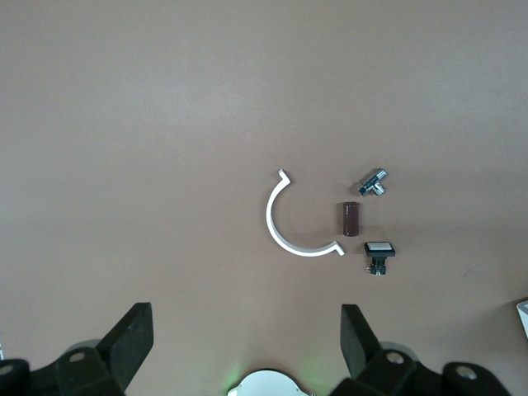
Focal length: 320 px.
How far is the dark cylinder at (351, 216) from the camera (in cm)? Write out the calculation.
Physical span ≈ 6.3 cm
Edges: (351, 202), (351, 236)
Apparent span = 236 - 202 = 34 px
Depth = focal length × physical span / apparent span = 320 × 6.3 / 34 = 59.3 cm
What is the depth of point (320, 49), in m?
0.559
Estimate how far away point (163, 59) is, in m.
0.589
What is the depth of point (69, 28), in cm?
59.4
